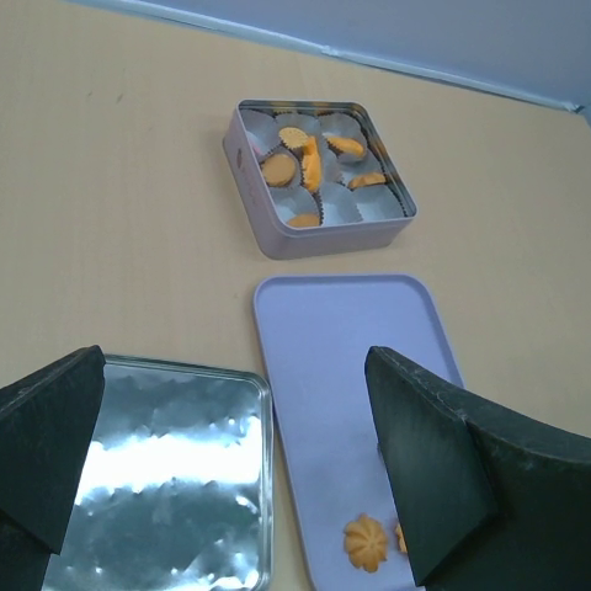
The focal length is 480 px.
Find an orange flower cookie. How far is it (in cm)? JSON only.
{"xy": [363, 542], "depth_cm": 40.5}
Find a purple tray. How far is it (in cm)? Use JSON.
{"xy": [319, 320], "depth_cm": 50.4}
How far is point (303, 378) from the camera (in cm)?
46.7
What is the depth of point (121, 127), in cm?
54.0
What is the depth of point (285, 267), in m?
0.523
